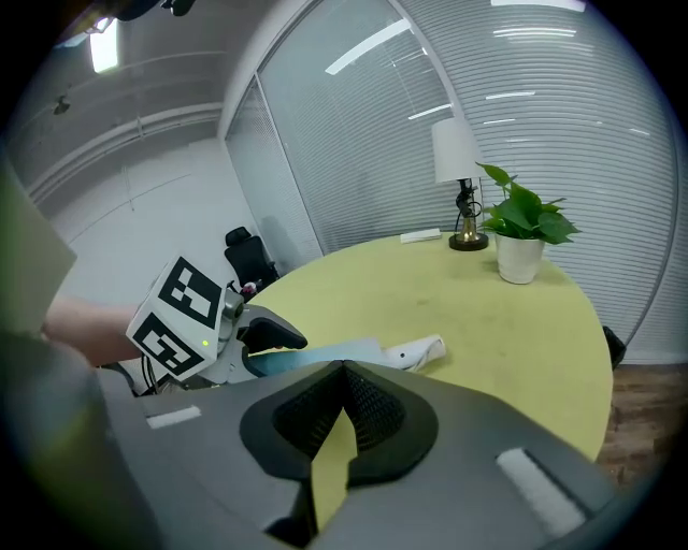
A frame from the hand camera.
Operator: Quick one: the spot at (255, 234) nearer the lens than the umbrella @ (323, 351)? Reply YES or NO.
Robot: NO
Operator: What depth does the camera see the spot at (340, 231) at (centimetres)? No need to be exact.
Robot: 109 centimetres
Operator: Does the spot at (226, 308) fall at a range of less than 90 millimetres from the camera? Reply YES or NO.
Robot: NO
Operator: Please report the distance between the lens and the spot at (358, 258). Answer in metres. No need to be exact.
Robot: 0.65 metres
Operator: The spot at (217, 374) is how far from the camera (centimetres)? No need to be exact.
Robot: 11 centimetres
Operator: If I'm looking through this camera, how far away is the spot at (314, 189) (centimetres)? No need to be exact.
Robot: 103 centimetres
